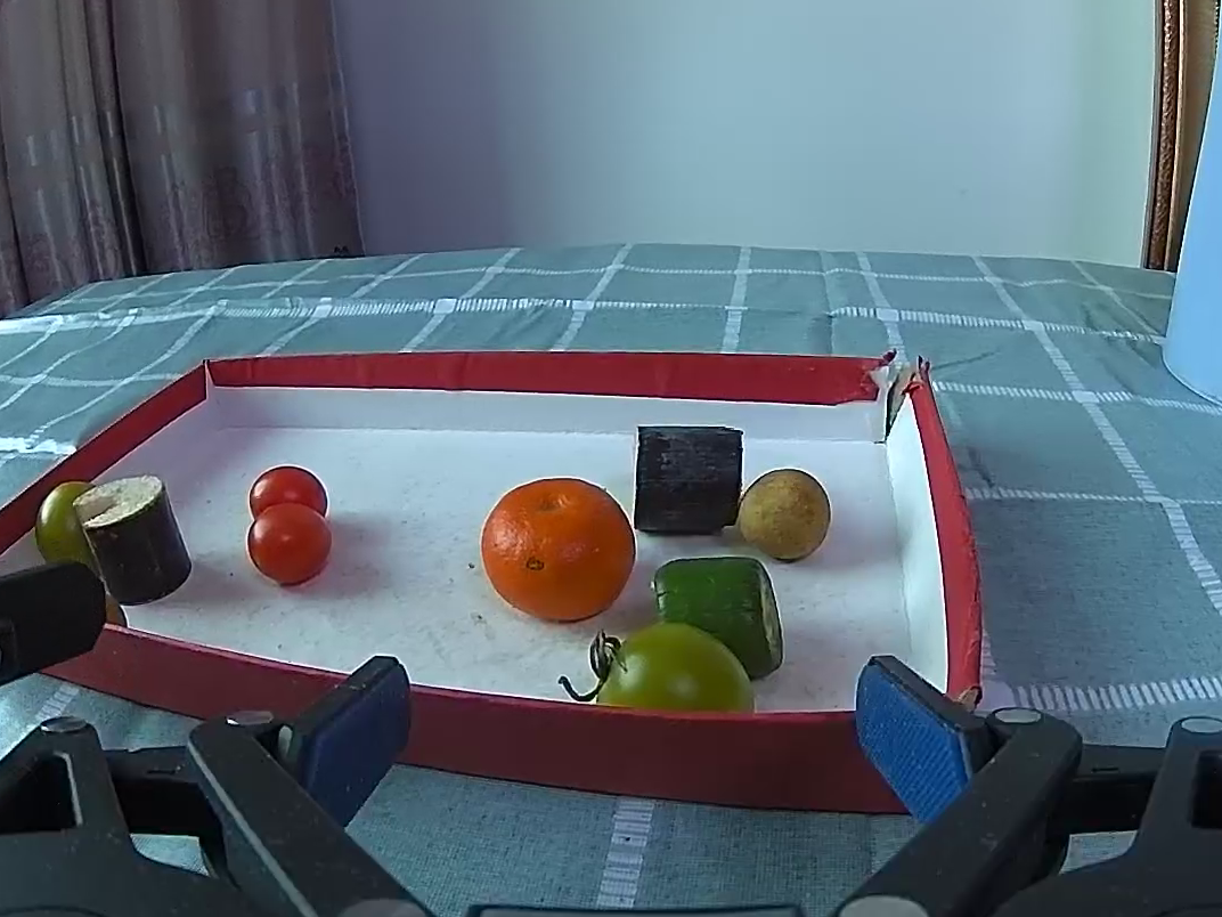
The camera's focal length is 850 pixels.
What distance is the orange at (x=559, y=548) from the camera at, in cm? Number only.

23.8

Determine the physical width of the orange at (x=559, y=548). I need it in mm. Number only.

45

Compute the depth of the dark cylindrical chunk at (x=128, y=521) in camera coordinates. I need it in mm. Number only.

247

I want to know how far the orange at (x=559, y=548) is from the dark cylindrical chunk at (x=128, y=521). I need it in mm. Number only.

147

